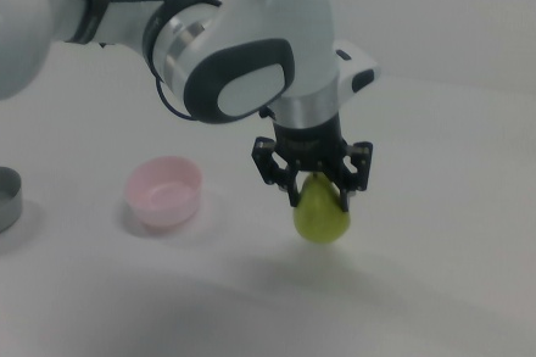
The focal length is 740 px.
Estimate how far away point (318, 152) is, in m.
0.81
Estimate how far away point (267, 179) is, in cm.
89.8
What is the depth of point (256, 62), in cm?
67.0
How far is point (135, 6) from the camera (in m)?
0.73
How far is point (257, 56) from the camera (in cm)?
67.2
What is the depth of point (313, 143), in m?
0.80
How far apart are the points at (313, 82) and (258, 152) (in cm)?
16.3
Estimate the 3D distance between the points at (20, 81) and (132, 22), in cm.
19.0
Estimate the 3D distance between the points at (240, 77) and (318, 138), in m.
0.17
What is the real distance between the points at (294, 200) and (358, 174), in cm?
10.3
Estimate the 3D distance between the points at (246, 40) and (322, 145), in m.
0.19
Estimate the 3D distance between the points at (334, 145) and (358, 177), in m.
0.06
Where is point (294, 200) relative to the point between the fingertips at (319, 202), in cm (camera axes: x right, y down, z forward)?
-3.3, -0.4, -0.6
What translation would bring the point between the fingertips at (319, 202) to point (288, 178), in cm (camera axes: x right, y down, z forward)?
-4.4, -3.6, -4.3
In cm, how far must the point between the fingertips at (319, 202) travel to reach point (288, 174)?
7.7
